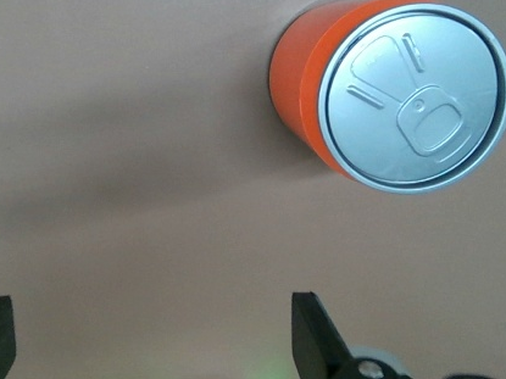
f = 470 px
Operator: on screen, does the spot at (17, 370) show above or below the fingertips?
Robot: Below.
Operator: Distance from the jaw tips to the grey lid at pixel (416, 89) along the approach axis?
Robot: 0.241 m.
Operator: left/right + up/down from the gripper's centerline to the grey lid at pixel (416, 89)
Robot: Right 0.209 m, then up 0.065 m.
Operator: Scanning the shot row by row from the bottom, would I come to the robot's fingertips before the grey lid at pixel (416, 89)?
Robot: Yes.
